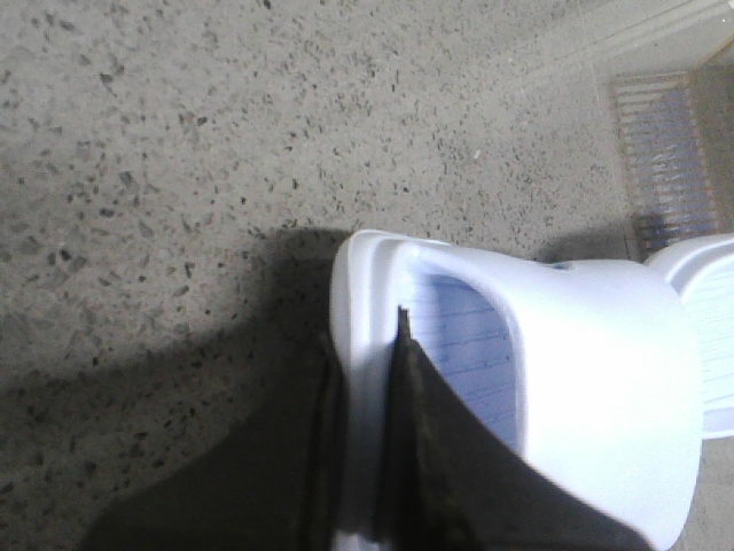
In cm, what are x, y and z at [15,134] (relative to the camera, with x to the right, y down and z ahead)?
(-6.7, -2.2, 10.8)

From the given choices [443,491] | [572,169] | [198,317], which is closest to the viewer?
[443,491]

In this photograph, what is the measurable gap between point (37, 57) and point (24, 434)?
7.3 cm

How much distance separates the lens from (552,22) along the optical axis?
0.323 m

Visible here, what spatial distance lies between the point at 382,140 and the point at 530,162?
107 millimetres

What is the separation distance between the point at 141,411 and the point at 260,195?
0.197ft

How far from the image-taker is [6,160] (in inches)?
4.19

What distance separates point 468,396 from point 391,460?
0.068 metres

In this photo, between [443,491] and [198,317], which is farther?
[198,317]

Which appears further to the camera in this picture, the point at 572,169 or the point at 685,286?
the point at 572,169

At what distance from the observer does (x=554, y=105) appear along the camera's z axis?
0.302 m

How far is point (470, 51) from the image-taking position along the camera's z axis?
0.246m

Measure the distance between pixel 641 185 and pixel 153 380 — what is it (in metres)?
0.360

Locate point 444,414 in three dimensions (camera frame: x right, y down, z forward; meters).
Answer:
(0.012, 0.026, 0.088)

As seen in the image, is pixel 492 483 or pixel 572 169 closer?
pixel 492 483

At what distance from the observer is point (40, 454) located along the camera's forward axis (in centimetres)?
10.1

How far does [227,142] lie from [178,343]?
2.05 inches

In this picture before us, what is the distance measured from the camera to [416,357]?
0.354 ft

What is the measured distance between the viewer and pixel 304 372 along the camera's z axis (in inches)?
4.04

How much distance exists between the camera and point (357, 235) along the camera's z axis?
142 mm

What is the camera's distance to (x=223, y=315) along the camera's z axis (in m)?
0.133

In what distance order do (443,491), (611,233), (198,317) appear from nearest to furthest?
1. (443,491)
2. (198,317)
3. (611,233)

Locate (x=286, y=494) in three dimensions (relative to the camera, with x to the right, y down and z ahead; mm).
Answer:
(-9, 27, 62)
